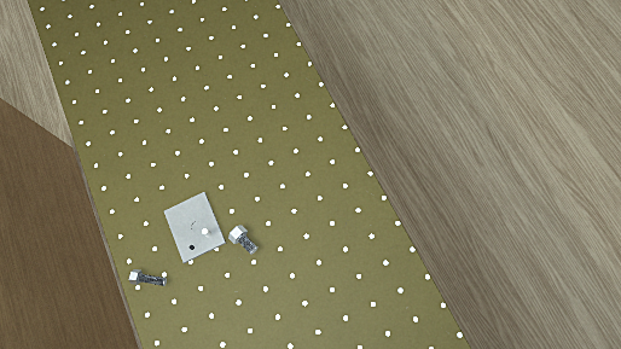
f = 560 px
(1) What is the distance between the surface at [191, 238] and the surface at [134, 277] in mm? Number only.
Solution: 128
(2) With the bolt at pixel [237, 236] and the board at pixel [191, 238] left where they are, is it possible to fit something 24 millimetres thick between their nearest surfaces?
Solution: No
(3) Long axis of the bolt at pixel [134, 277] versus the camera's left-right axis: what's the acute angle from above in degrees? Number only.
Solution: 10
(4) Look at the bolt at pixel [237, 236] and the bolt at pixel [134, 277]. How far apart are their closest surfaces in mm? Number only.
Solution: 141
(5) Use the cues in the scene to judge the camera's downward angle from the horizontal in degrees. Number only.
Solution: 72
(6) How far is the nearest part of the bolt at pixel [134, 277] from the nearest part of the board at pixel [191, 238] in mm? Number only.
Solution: 42
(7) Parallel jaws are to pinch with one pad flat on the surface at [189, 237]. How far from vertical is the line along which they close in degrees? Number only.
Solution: 1
